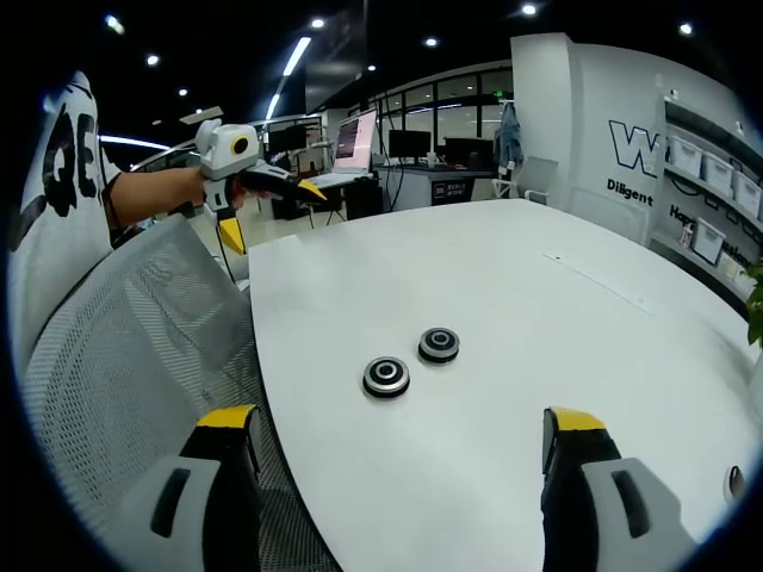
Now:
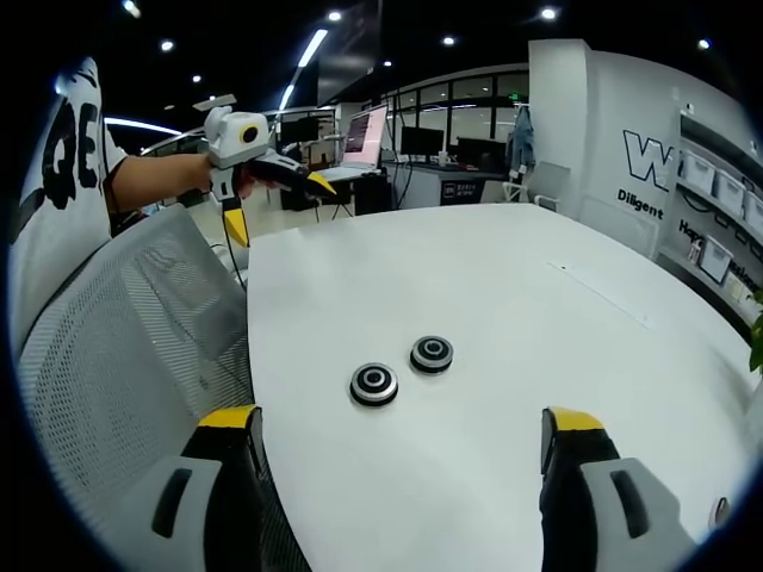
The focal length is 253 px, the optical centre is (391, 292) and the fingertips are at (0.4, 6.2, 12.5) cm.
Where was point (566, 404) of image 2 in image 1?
[568, 404]
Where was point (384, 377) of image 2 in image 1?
[396, 369]
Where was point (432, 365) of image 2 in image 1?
[440, 355]
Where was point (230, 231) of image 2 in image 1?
[226, 241]
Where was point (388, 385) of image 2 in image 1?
[400, 377]
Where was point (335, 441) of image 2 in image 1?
[351, 435]
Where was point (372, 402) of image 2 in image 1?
[385, 394]
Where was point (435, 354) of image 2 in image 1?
[442, 344]
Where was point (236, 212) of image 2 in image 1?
[231, 221]
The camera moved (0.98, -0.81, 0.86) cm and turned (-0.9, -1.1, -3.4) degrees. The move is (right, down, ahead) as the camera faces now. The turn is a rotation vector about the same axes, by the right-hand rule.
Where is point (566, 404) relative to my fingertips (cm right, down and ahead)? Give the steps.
Match in image 1: (568, 404)
Lens distortion: too large to triangulate
Estimated depth ≈ 19.9 cm
Right of the camera ≈ 18.4 cm
Down from the camera ≈ 11.8 cm
Offset = (right, down, depth) - fingertips = (18.4, 11.8, 19.9) - (0.4, 6.2, 12.5) = (18.0, 5.6, 7.4) cm
Is that point where the fingertips would close? no
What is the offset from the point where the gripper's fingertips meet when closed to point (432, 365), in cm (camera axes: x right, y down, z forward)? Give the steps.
Match in image 1: (440, 355)
Lens distortion: small
Without the rotation = (440, 355) rotated by (0.9, 1.1, 3.4) degrees = (441, 354)
Disparity in y = 354 - 365 = -11 px
Pixels from centre = 354 - 292 = 62 px
Depth = (focal length * move down - pixels from centre * move ahead) / disparity = (253 * (-0.81) - 62 * 0.86) / (-11) = (-204.93 - 53.32) / (-11) = -258.25 / (-11) = 23.5 cm
Right of the camera ≈ 3.9 cm
Down from the camera ≈ 7.1 cm
Offset = (right, down, depth) - fingertips = (3.9, 7.1, 23.5) - (0.4, 6.2, 12.5) = (3.5, 0.9, 11.0) cm
Is that point where the fingertips would close? no
